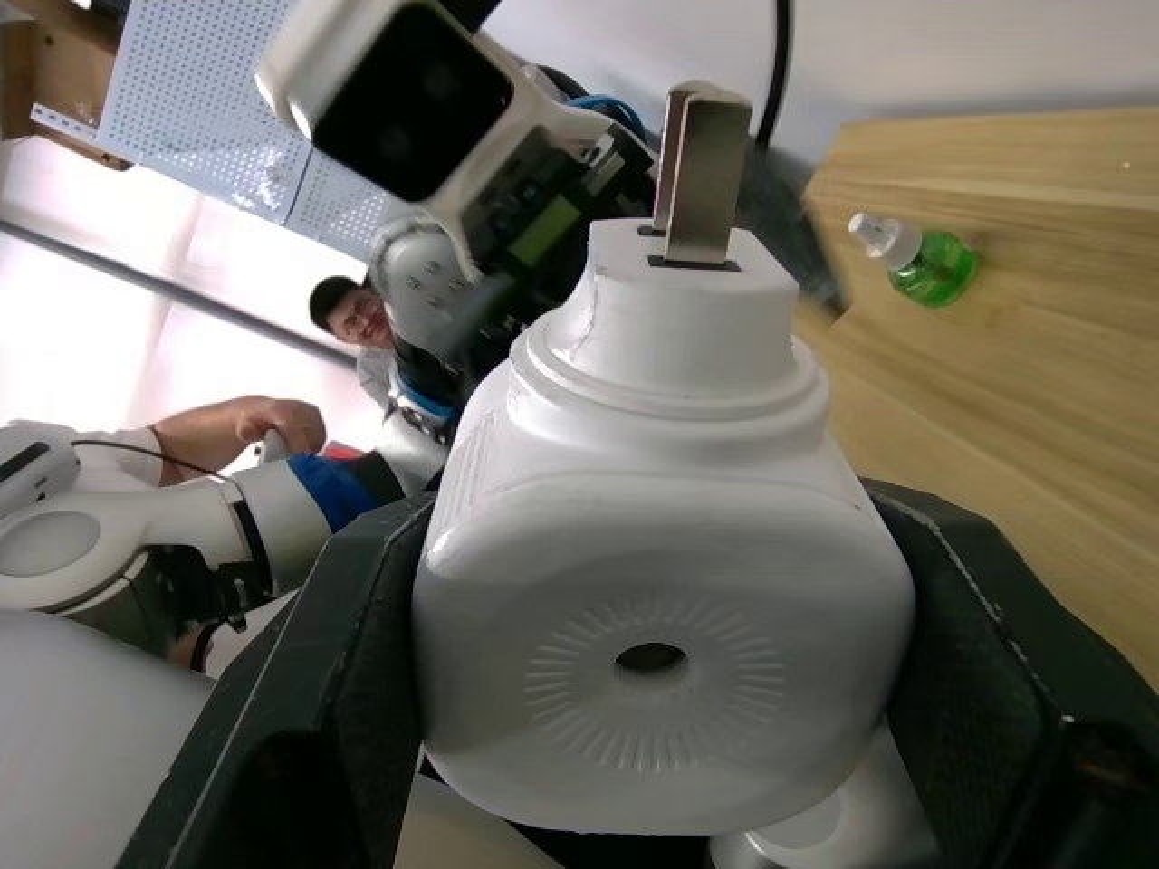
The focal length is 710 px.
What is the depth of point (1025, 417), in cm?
36.8
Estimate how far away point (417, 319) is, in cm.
23.9
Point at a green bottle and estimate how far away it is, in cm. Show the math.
Location: (931, 267)
Edge pixels: (852, 222), (966, 286)
Span in pixels = sqrt((966 - 852)**2 + (286 - 222)**2) = 131 px
Physical span ~ 8.3 cm
Distance = focal length * physical span / span in pixels = 710 * 8.3 / 131 = 45.0 cm
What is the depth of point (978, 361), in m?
0.408
